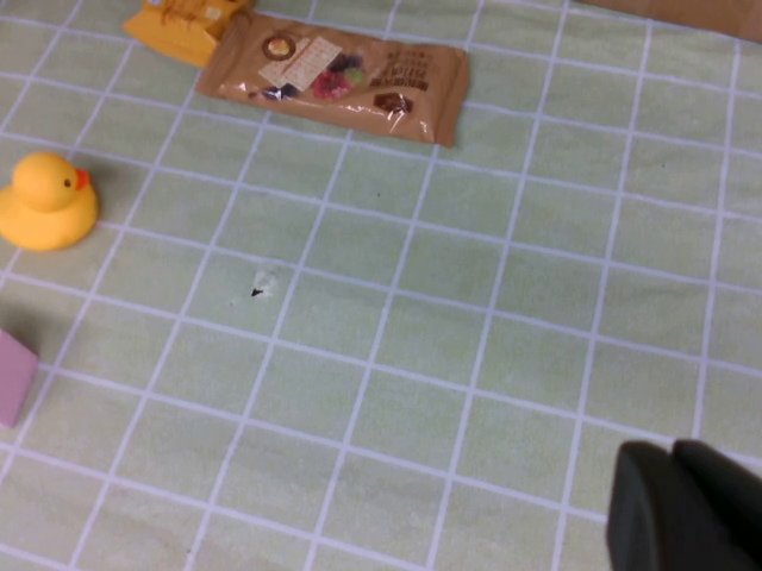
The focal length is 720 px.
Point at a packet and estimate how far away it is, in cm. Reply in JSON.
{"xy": [358, 82], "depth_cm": 38.6}
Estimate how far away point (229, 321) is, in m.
0.348
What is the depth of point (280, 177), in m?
0.382
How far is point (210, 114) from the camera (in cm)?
40.3
